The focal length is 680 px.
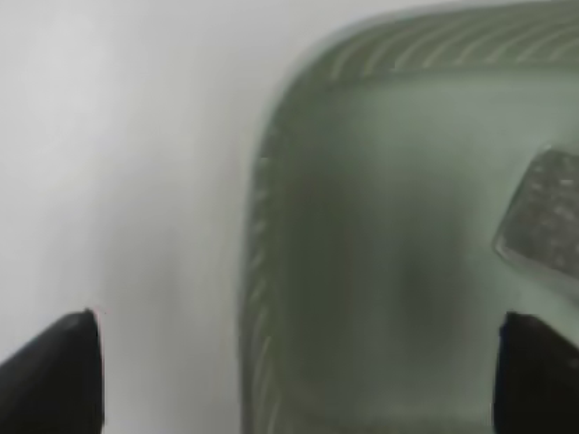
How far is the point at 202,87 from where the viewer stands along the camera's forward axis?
0.235 m

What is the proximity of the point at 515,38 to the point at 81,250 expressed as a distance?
0.173 m

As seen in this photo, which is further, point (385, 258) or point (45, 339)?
point (385, 258)

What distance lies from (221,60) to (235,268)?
7.5 centimetres

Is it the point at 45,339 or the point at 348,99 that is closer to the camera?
the point at 45,339

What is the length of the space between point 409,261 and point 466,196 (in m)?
0.032

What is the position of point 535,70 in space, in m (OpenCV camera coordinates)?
(0.090, -0.054, 0.252)

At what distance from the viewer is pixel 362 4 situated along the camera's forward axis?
9.12 inches

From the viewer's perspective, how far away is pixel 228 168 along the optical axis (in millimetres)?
243

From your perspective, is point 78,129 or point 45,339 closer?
point 45,339

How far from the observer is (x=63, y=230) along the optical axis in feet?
0.786

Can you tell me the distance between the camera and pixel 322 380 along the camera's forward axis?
0.260m

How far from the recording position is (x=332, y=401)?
0.859ft

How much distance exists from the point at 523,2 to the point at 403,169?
0.244 feet

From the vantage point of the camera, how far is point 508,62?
0.249m

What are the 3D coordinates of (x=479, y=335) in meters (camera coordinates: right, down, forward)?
(0.072, 0.045, 0.264)

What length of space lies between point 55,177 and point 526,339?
0.176 metres

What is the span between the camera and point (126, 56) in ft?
0.752

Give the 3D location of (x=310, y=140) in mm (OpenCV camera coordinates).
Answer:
(7, -27, 241)

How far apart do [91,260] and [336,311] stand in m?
0.090

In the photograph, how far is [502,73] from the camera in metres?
0.250
